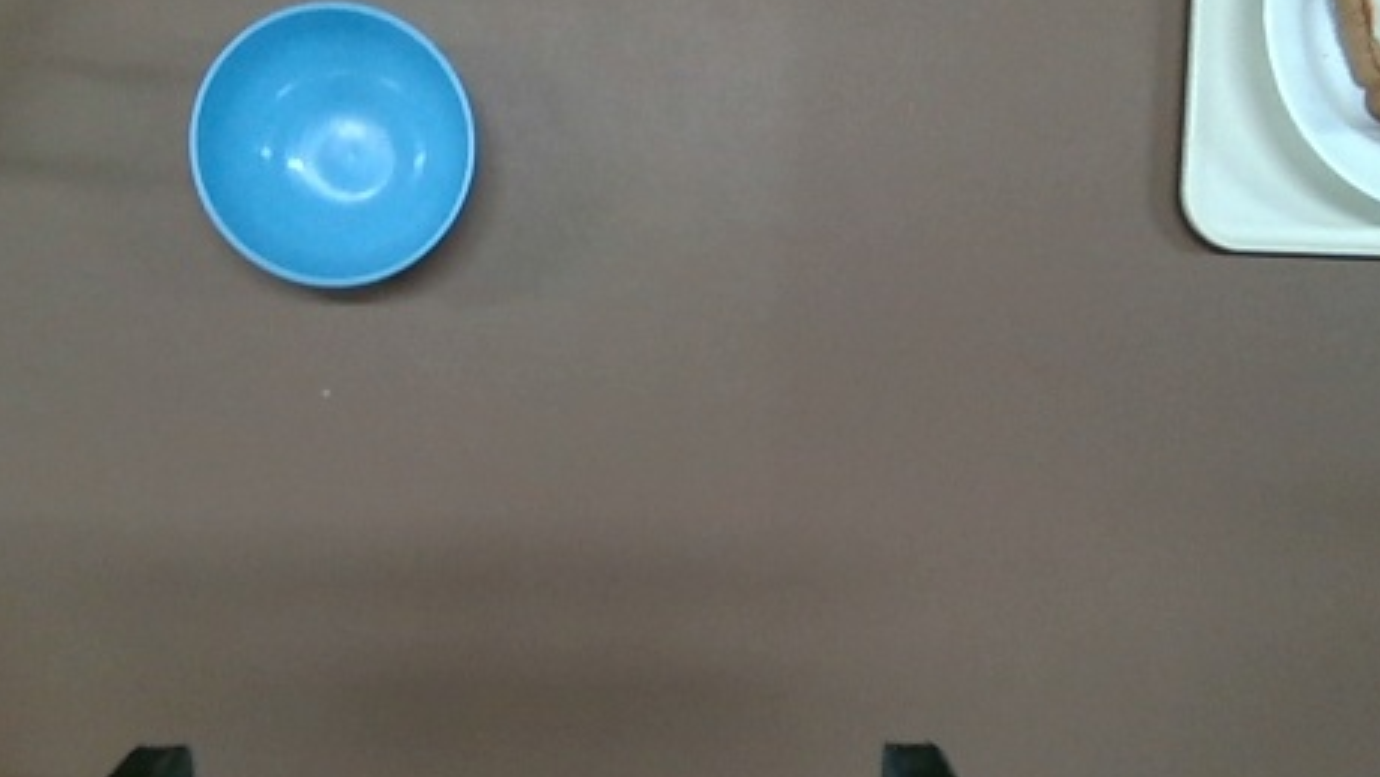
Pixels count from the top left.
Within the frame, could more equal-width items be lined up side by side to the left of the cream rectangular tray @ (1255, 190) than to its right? yes
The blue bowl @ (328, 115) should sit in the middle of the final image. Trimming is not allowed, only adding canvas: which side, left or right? left
